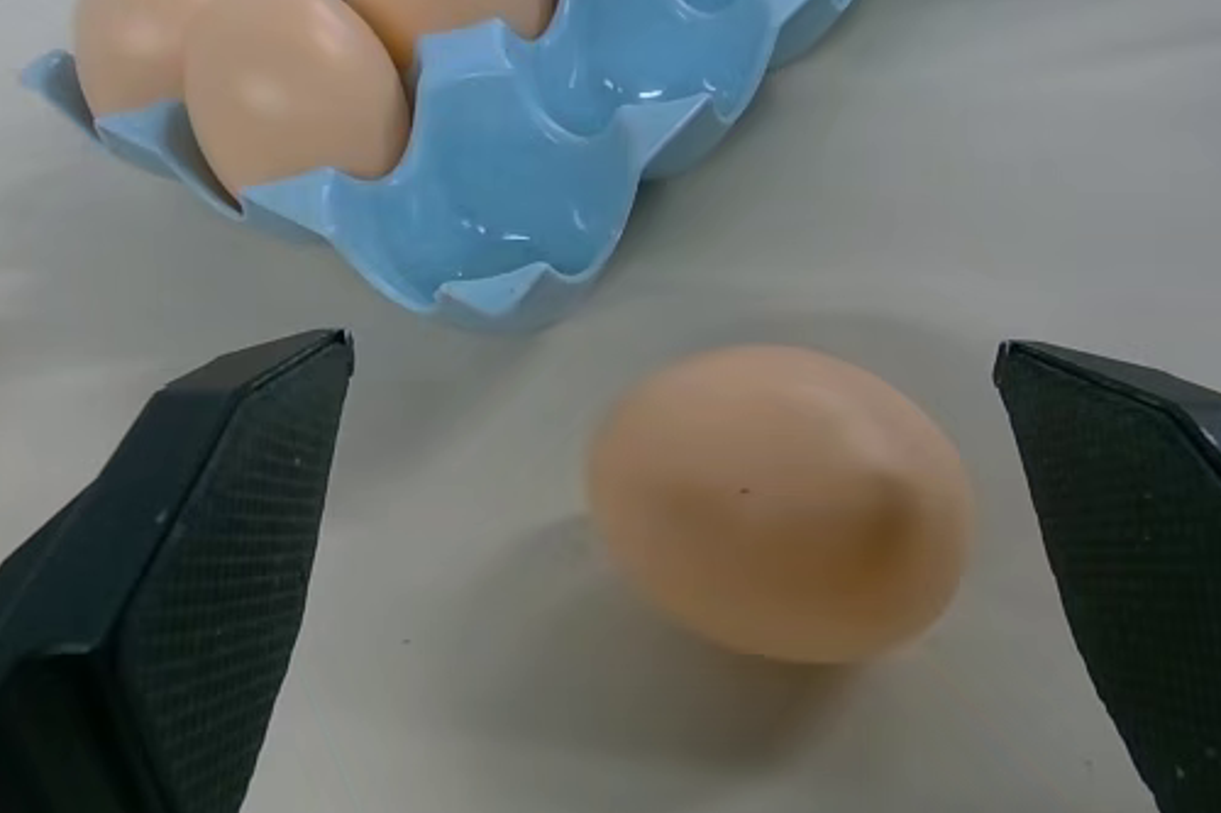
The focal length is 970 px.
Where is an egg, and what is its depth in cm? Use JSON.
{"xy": [780, 499], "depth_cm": 11.3}
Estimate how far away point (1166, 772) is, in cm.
7.3
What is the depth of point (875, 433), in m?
0.12
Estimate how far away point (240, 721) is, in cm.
7.2
